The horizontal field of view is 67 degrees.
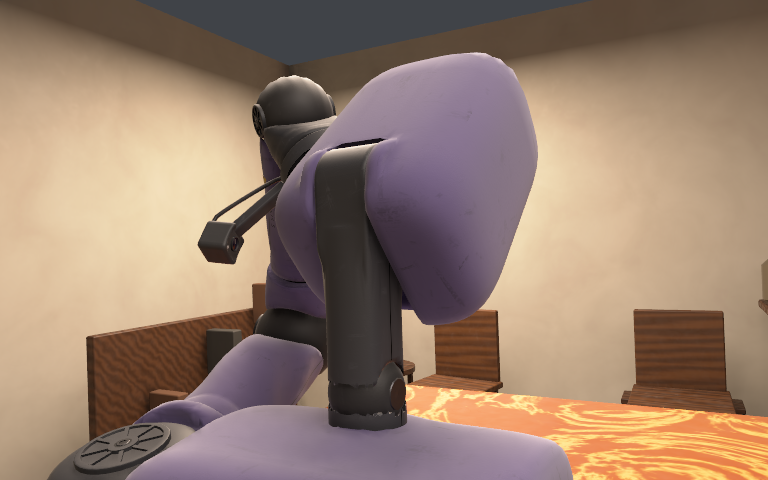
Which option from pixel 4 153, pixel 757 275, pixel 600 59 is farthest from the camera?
pixel 600 59

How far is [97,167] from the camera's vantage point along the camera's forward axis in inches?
113.63

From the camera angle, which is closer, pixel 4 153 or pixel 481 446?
pixel 481 446

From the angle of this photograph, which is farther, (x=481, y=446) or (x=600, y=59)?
(x=600, y=59)

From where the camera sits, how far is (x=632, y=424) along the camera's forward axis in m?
1.49

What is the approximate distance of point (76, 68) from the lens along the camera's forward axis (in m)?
2.80

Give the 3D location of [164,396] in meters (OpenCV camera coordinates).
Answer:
(-0.943, 0.673, 2.476)

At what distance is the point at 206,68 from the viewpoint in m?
3.58

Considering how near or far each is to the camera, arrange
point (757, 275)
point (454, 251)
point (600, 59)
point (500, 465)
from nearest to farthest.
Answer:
point (500, 465) < point (454, 251) < point (757, 275) < point (600, 59)

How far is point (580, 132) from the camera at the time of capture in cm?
338.0

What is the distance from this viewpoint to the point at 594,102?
3342 mm

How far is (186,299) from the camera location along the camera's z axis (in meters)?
3.37

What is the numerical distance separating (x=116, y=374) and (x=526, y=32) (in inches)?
115.00

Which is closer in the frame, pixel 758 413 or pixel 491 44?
pixel 758 413

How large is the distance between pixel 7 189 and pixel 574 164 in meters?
2.91

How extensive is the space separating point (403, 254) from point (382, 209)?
24 mm

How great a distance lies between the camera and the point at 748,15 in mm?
2990

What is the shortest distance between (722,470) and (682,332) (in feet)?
6.01

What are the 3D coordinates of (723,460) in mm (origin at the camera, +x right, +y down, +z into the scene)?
(729, 473, 1237)

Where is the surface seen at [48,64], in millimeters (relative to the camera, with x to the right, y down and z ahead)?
(-1560, -816, 2679)

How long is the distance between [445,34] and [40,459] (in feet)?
10.66

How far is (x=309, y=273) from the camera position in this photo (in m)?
0.30

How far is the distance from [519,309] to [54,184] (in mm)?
2618
